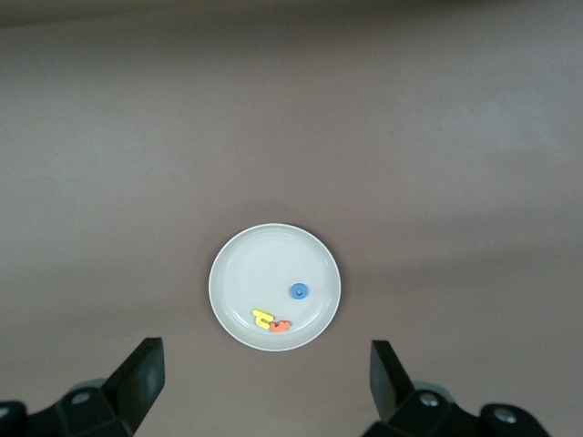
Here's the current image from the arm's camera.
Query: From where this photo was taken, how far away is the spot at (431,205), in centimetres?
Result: It's roughly 53.7 cm from the lens.
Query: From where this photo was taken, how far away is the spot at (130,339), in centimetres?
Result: It's roughly 56.0 cm from the lens.
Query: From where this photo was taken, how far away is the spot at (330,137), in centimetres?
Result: It's roughly 52.4 cm from the lens.
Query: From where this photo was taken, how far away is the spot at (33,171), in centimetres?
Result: It's roughly 52.7 cm from the lens.
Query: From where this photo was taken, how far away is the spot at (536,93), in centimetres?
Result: It's roughly 51.8 cm from the lens.
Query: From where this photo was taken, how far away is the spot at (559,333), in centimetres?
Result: It's roughly 56.0 cm from the lens.
